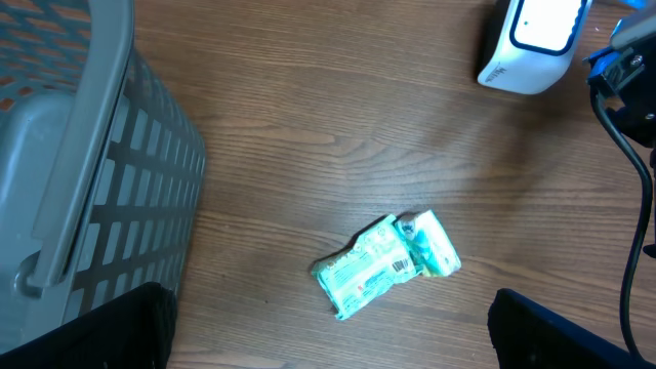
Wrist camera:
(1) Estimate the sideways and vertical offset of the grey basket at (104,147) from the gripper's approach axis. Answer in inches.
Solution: Left 4.2 in, then up 0.8 in
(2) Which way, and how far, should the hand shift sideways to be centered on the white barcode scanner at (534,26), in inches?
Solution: Right 9.2 in
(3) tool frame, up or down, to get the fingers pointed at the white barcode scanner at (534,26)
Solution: Up
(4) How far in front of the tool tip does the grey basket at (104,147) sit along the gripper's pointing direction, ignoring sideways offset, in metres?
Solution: 0.076 m
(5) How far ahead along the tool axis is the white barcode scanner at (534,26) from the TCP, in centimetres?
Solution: 34.7 cm
